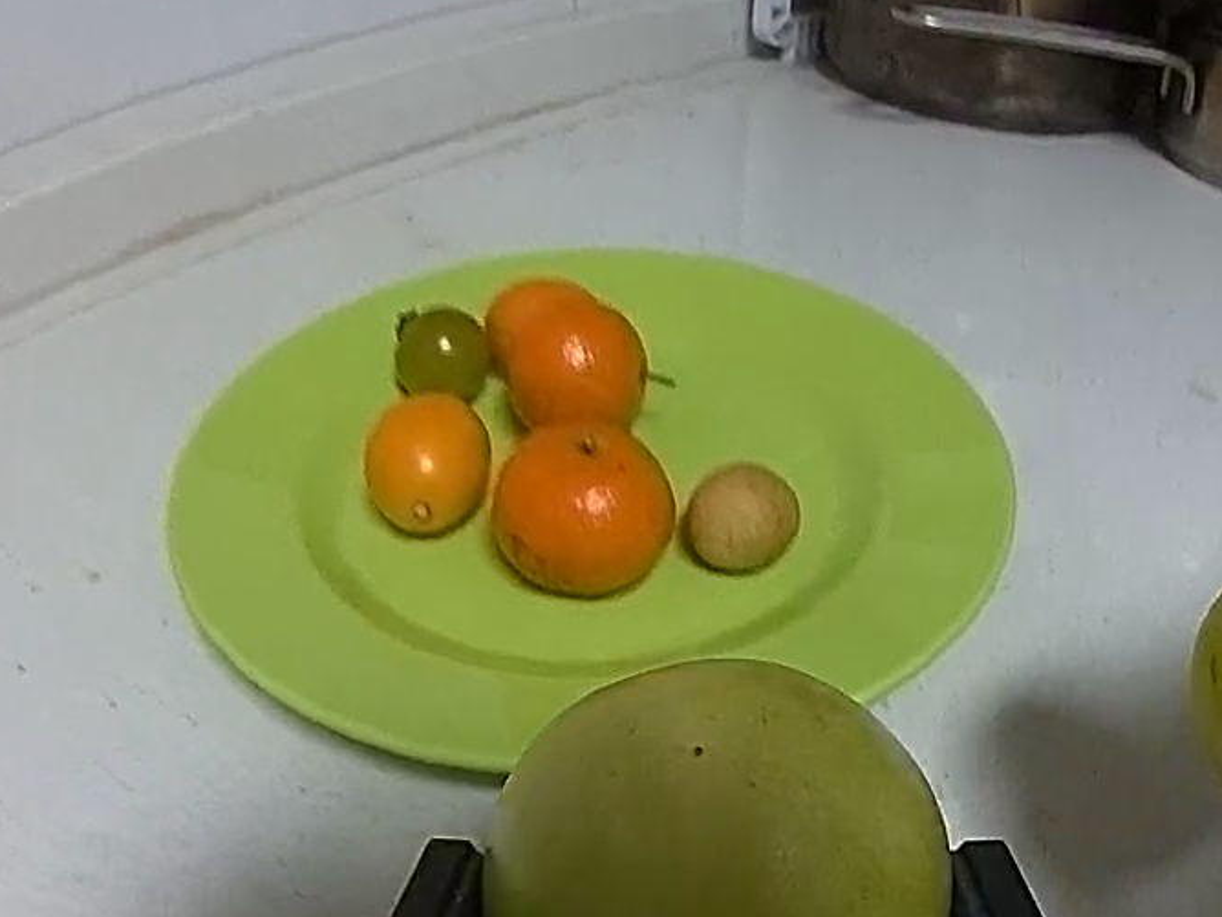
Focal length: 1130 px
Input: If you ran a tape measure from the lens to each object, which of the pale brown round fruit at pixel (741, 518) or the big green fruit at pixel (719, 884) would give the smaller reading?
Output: The big green fruit.
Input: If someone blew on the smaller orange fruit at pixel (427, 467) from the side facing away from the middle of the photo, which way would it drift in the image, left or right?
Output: Right.
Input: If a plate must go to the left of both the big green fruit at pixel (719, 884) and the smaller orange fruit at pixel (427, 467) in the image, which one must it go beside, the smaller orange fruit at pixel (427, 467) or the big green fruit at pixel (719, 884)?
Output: The smaller orange fruit.
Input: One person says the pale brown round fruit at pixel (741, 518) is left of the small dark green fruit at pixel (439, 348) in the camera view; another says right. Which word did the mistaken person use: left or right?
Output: Left.
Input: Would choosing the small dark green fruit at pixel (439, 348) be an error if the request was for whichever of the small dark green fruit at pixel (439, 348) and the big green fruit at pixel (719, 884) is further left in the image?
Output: No.
